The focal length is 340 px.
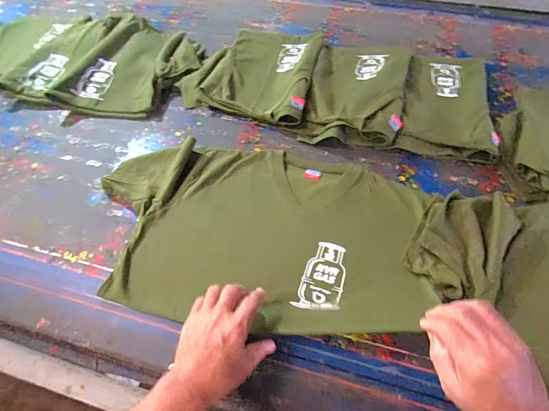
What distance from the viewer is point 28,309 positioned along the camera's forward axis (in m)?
0.565

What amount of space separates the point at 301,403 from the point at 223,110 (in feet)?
1.979

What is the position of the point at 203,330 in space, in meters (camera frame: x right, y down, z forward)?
(-0.092, 0.161, 0.440)

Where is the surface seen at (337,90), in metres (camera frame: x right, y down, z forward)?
(0.147, -0.271, 0.799)

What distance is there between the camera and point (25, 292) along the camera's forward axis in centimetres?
57.6

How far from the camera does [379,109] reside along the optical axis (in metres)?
0.721

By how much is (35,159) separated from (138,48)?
0.376 meters

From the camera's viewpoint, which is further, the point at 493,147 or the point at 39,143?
the point at 39,143

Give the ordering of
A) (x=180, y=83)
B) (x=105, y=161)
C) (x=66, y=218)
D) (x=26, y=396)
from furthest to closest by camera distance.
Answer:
(x=26, y=396) > (x=180, y=83) > (x=105, y=161) > (x=66, y=218)

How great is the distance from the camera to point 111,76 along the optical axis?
2.759ft

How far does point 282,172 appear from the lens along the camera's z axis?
0.681m

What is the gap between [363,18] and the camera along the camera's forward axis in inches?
40.29

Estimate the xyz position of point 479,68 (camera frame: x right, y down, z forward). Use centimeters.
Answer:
(52.3, -35.0, 87.0)

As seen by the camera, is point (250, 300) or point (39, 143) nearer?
point (250, 300)

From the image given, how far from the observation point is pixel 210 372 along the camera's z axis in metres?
0.403

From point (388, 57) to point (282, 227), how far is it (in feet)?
1.787

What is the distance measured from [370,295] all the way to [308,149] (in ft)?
1.070

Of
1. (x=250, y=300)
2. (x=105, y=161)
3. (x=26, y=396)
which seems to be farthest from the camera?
(x=26, y=396)

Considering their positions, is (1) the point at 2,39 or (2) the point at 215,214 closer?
(2) the point at 215,214

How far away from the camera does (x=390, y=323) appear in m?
0.544

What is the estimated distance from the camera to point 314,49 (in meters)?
0.879

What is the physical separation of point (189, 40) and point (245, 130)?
371mm

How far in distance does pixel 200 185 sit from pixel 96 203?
204 millimetres
